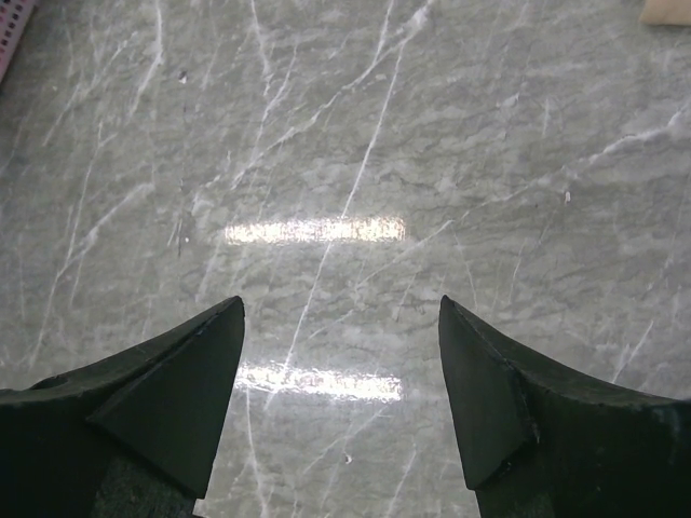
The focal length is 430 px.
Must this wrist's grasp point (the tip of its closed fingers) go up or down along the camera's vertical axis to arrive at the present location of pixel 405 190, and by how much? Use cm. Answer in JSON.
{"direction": "up", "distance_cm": 7.2}

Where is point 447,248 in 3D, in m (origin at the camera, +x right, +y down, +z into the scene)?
(0.071, -0.006, 0.326)

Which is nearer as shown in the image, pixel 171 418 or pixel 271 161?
pixel 171 418

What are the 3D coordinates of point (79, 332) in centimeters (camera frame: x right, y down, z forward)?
(-28.9, 8.0, 44.1)

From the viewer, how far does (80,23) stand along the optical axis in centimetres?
46.4

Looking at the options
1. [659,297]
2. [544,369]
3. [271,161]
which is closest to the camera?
[544,369]

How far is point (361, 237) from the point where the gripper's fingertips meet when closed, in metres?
0.202

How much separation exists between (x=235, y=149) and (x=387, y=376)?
0.796ft

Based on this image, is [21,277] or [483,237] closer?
[483,237]

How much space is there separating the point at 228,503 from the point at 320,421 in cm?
12.0

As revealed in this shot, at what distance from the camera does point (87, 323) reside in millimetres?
438

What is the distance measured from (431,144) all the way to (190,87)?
246 millimetres

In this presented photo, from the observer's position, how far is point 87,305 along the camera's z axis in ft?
1.441

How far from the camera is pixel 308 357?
0.358 m

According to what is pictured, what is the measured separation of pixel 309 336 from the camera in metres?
0.359

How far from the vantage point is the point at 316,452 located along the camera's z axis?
0.351m

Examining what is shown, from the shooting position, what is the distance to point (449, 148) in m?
0.330

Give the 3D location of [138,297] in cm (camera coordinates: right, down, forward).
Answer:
(-21.4, 4.0, 41.8)

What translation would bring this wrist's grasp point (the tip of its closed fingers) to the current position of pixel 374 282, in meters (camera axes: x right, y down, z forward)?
(0.021, 0.002, 0.194)

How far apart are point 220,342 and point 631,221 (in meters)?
0.285

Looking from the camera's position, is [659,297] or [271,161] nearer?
[659,297]

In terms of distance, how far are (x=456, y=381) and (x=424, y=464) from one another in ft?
0.773

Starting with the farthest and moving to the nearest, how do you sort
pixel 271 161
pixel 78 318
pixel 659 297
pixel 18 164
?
pixel 18 164 > pixel 78 318 > pixel 271 161 > pixel 659 297

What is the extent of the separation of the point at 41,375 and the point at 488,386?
527mm

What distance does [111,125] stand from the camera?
0.441 meters

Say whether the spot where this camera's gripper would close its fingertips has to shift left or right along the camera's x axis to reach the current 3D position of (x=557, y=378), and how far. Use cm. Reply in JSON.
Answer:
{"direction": "right", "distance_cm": 4.4}

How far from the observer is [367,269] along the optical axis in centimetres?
34.5
